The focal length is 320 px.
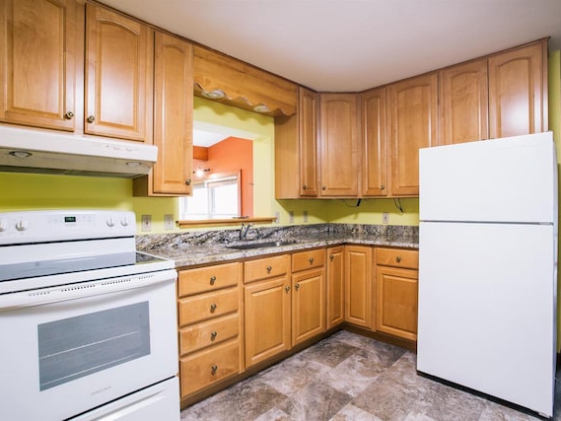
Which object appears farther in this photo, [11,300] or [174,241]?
[174,241]

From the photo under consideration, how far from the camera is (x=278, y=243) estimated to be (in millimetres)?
2827

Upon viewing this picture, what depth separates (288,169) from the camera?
9.91 ft

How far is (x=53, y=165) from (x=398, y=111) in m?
2.65

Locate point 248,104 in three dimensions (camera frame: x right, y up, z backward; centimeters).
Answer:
(-25, 86, -258)

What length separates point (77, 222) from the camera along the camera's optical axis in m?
1.52

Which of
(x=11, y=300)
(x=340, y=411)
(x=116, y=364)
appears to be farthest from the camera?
(x=340, y=411)

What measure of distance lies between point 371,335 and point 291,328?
87cm

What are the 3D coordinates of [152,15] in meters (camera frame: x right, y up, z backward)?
(-0.75, 1.15, -1.87)

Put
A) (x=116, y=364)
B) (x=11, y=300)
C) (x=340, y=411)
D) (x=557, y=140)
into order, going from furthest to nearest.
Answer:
(x=557, y=140) > (x=340, y=411) > (x=116, y=364) > (x=11, y=300)

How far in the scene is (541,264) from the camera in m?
1.82

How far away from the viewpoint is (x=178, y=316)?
6.00ft

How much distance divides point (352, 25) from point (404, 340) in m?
2.41

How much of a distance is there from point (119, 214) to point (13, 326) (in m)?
0.65

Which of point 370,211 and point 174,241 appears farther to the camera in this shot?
point 370,211

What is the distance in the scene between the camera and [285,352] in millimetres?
2488

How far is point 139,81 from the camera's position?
6.26ft

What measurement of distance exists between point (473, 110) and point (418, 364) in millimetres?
1923

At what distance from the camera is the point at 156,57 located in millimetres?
1984

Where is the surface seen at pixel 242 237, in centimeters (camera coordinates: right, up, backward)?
(-33, -23, -278)

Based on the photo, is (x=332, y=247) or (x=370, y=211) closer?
(x=332, y=247)

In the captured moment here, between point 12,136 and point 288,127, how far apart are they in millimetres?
2148

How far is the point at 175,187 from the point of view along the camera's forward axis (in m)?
2.07
